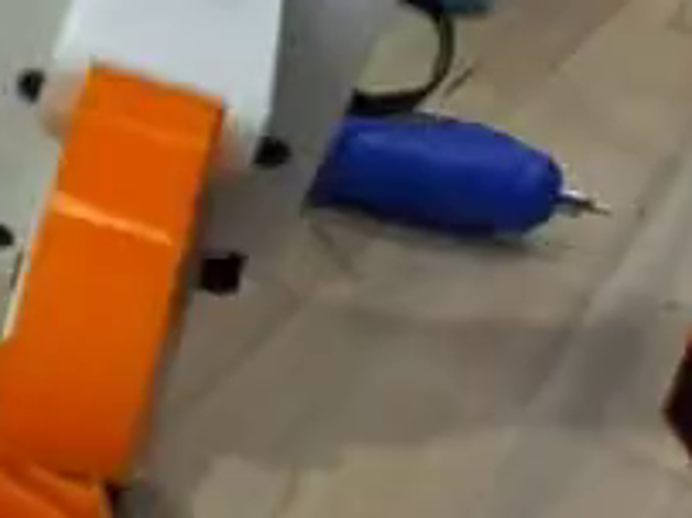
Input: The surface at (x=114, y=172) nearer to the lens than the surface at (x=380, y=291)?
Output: yep
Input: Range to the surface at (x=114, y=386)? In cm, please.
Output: 11.7 cm
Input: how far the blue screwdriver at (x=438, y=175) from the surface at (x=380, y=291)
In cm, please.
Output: 6.0 cm
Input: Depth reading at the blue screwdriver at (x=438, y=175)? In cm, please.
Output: 53.5 cm
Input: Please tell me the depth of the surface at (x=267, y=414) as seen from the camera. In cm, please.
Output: 42.9 cm
